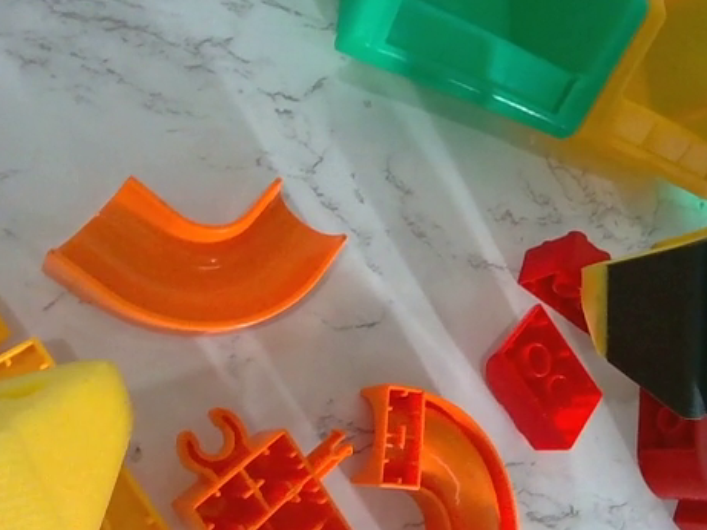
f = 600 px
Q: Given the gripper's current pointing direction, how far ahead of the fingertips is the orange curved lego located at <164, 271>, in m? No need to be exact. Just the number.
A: 0.07
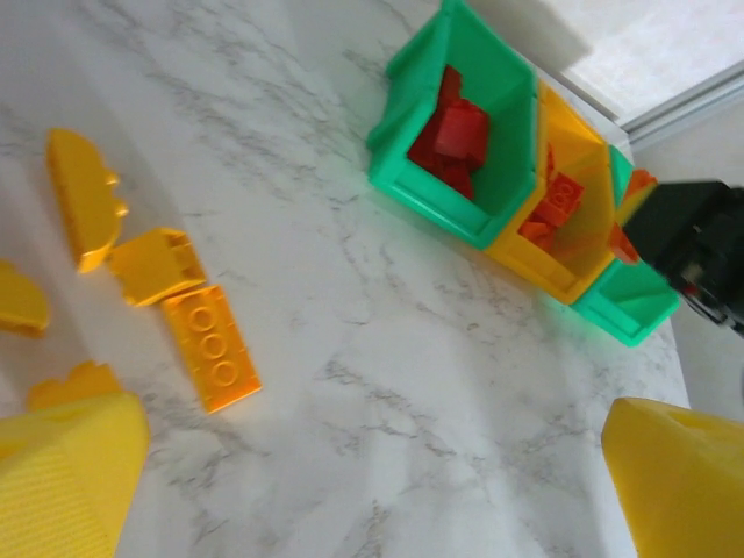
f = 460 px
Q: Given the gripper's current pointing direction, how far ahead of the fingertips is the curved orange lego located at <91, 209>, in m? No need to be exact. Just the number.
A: 0.13
